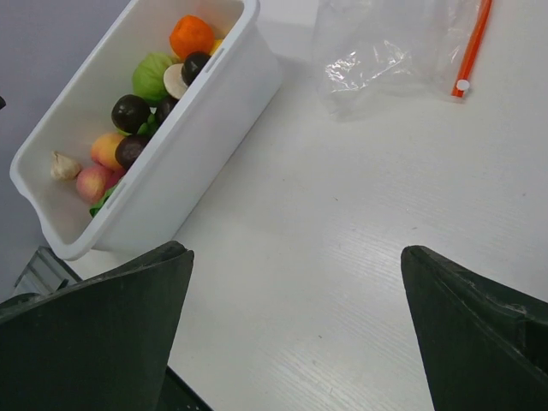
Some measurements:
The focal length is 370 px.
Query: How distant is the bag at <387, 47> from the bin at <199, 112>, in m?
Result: 0.285 m
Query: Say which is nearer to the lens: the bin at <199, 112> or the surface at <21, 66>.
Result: The bin at <199, 112> is closer to the camera.
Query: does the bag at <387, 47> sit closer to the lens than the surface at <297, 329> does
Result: no
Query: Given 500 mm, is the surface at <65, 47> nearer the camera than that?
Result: no
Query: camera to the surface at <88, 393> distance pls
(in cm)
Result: Depth: 8.3 cm.
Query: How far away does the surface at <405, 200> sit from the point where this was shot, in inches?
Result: The surface at <405, 200> sits about 16.9 in away.
